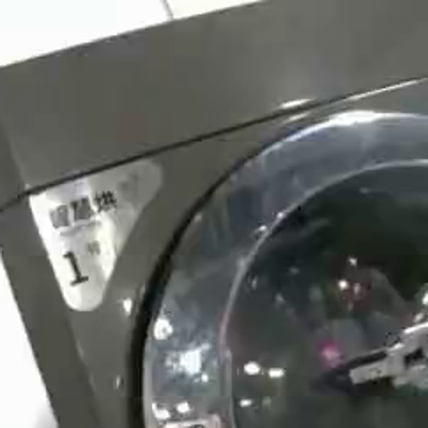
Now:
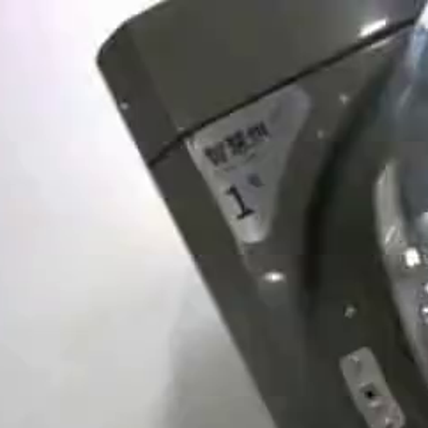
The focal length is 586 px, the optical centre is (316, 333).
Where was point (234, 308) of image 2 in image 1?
[55, 376]
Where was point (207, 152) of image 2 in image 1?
[50, 213]
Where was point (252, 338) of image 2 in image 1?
[69, 409]
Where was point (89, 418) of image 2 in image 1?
out of view
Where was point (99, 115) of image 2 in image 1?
hidden
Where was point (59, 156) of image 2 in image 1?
out of view
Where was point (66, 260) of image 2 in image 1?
out of view
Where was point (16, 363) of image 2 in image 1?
out of view
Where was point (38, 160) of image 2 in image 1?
out of view
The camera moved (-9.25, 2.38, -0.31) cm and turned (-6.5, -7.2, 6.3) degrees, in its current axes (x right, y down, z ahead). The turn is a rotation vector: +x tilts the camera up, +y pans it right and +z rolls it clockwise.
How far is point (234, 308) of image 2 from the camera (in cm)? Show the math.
Same point in image 1: (55, 376)
Lens distortion: small
Without the rotation = (55, 376) rotated by (6.5, 7.2, -6.3) degrees = (142, 332)
Shift in x = 142 - 234 = -92 px
Pixels from centre = 142 - 316 = -174 px
Depth = (focal length * move right - pixels from centre * move ahead) / shift = (586 * (-9.25) - (-174) * (-0.31)) / (-92) = (-5420.5 - 53.94) / (-92) = -5474.44 / (-92) = 59.5 cm
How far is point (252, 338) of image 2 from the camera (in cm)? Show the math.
Same point in image 1: (69, 409)
Lens distortion: small
Without the rotation = (69, 409) rotated by (6.5, 7.2, -6.3) degrees = (159, 362)
Shift in x = 159 - 252 = -93 px
Pixels from centre = 159 - 316 = -157 px
Depth = (focal length * move right - pixels from centre * move ahead) / shift = (586 * (-9.25) - (-157) * (-0.31)) / (-93) = (-5420.5 - 48.67) / (-93) = -5469.17 / (-93) = 58.8 cm
